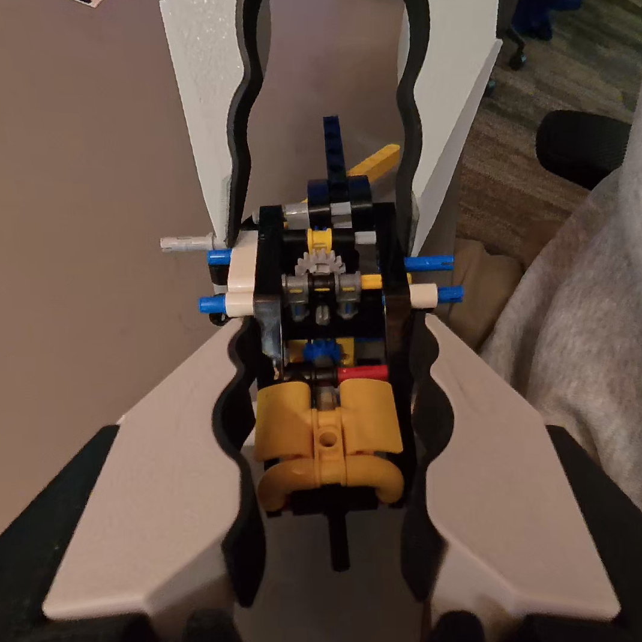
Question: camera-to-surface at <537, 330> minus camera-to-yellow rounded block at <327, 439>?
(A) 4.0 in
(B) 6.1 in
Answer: A

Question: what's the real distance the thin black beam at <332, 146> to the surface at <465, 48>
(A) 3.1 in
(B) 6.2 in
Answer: A

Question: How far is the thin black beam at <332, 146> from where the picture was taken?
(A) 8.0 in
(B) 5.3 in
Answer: A

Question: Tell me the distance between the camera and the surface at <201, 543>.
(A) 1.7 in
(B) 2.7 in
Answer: B

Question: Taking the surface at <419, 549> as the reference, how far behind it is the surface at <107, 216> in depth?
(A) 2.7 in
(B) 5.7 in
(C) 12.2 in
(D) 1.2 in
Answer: B

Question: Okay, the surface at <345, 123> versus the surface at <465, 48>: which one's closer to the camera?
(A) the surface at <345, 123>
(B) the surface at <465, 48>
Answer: B

